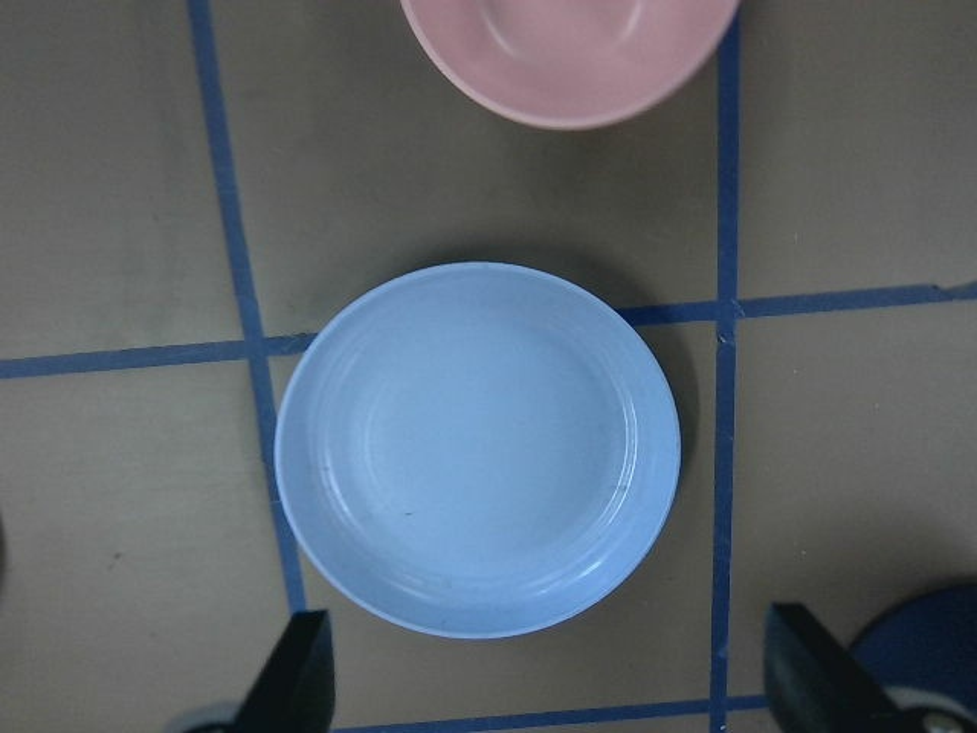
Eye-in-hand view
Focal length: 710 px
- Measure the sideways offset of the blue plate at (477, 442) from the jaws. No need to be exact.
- Best guess: 2 centimetres to the left.
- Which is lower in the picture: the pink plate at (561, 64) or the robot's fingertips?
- The robot's fingertips are lower in the picture.
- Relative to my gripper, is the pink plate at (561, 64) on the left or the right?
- It's right for the pink plate at (561, 64).
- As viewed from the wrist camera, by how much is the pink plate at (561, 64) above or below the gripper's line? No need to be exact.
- Roughly 18 centimetres up.
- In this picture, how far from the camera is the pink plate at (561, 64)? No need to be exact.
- It's roughly 31 centimetres from the lens.
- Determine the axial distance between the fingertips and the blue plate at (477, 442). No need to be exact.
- 21 centimetres forward.
